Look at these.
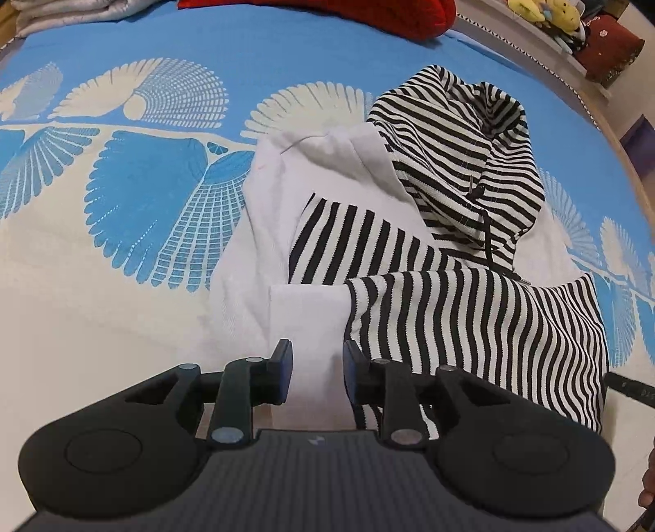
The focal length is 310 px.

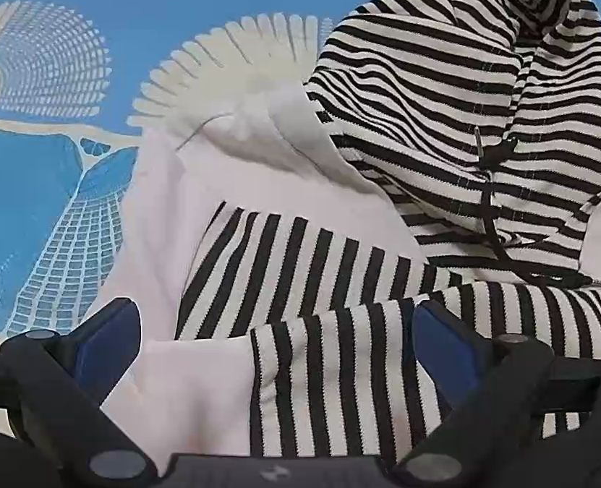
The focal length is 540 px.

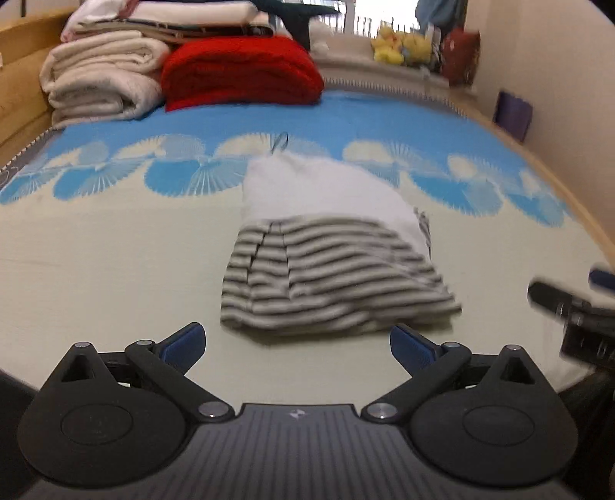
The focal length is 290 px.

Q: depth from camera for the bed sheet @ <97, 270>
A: About 34.8 cm.
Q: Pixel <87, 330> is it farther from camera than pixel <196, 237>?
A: No.
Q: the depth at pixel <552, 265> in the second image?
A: About 30.9 cm.
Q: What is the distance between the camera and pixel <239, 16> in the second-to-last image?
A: About 43.1 cm.
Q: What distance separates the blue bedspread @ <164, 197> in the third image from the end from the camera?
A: About 24.1 cm.
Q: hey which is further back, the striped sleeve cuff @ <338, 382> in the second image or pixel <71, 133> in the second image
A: Pixel <71, 133> in the second image.
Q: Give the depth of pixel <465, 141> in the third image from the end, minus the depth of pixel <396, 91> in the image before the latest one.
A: -6.1 cm.
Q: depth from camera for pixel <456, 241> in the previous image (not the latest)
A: About 31.4 cm.
